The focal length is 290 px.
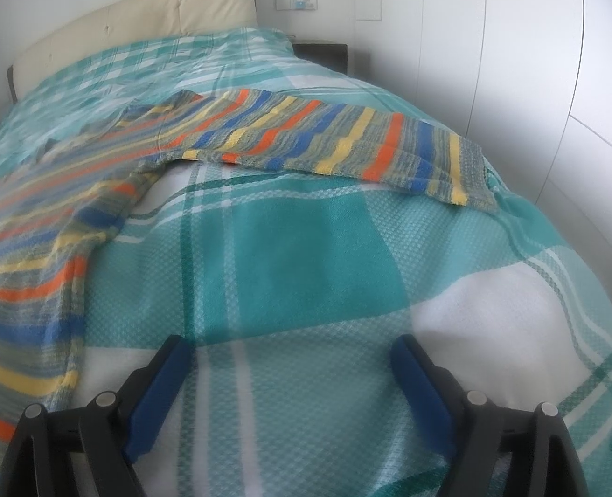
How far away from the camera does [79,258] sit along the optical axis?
108 millimetres

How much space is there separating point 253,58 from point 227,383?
2.653 ft

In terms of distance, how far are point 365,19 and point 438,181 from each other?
1.77 meters

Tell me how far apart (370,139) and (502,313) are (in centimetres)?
14.8

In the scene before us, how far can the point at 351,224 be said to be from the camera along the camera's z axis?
13.3 cm

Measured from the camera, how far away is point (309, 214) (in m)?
0.14

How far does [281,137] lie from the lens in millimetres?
193

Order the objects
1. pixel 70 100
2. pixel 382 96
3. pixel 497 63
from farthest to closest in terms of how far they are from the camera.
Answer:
pixel 70 100 > pixel 497 63 > pixel 382 96

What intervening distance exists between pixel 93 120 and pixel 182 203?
362mm

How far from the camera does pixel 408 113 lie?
9.39 inches

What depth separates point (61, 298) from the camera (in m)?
0.10

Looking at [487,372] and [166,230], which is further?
[166,230]

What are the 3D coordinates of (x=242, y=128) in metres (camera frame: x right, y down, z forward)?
(-0.048, -0.094, 0.206)

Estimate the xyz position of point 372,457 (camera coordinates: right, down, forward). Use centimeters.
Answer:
(2.1, 6.1, 6.7)

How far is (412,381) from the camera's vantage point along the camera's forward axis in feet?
0.26

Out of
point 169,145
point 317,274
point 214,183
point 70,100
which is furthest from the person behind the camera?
point 70,100

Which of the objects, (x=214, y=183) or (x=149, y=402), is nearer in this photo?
(x=149, y=402)

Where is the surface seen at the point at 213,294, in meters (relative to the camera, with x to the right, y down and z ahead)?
(-0.035, 0.018, 0.106)

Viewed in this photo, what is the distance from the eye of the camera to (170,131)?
0.23 m

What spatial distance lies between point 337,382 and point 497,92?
3.300 feet

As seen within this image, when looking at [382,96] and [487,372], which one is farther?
[382,96]

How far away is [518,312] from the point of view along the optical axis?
90mm

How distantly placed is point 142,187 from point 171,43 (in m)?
1.37
